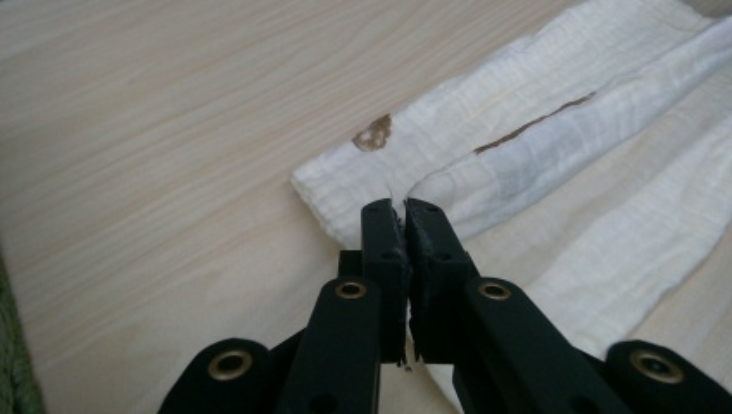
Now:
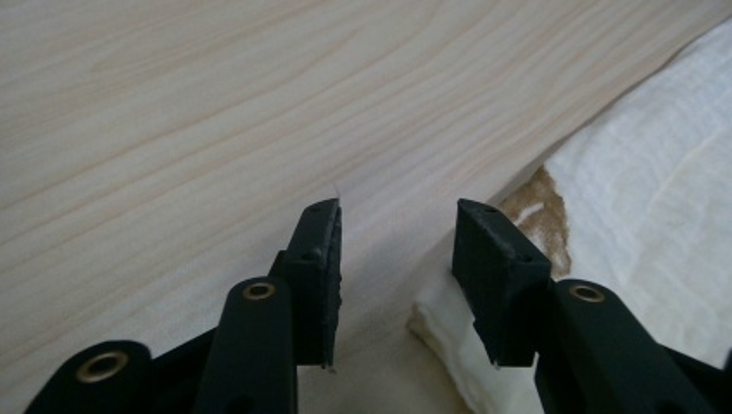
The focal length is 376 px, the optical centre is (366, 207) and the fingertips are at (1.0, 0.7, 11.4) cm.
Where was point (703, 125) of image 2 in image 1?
[507, 78]
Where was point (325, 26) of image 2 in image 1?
[281, 47]
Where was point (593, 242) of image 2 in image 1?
[409, 137]
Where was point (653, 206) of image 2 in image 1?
[462, 124]
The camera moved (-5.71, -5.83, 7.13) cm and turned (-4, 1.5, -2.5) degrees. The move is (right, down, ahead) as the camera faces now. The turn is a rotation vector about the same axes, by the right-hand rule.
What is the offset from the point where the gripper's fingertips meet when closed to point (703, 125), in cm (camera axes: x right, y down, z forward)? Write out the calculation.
Match in image 1: (507, 78)
Lens distortion: small
Without the rotation = (507, 78) rotated by (4, -1.5, 2.5) degrees = (506, 56)
Shift in x = 506 − 703 = -197 px
Pixels from centre = 506 − 366 = 140 px
Depth = (focal length × move right − pixels from centre × move ahead) / shift = (376 × (-5.71) − 140 × 7.13) / (-197) = (-2146.96 − 998.2) / (-197) = -3145.16 / (-197) = 16.0 cm
Right of the camera ≈ 14.5 cm
Down from the camera ≈ -3.5 cm
From the fingertips = (right, down, depth) − fingertips = (14.5, -3.5, 16.0) − (1.0, 0.7, 11.4) = (13.5, -4.2, 4.6) cm
Would the fingertips close on that exact spot? no
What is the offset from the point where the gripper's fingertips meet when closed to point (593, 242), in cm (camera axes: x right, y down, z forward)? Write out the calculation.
Match in image 1: (409, 137)
Lens distortion: small
Without the rotation = (409, 137) rotated by (4, -1.5, 2.5) degrees = (403, 111)
Shift in x = 403 − 593 = -190 px
Pixels from centre = 403 − 366 = 37 px
Depth = (focal length × move right − pixels from centre × move ahead) / shift = (376 × (-5.71) − 37 × 7.13) / (-190) = (-2146.96 − 263.81) / (-190) = -2410.77 / (-190) = 12.7 cm
Right of the camera = (x − centre x) × depth / focal length = (593 − 366) × 12.7 / 376 = 7.7 cm
Down from the camera = (y − centre y) × depth / focal length = (242 − 207) × 12.7 / 376 = 1.2 cm
From the fingertips = (right, down, depth) − fingertips = (7.7, 1.2, 12.7) − (1.0, 0.7, 11.4) = (6.7, 0.5, 1.3) cm
Would the fingertips close on that exact spot? no
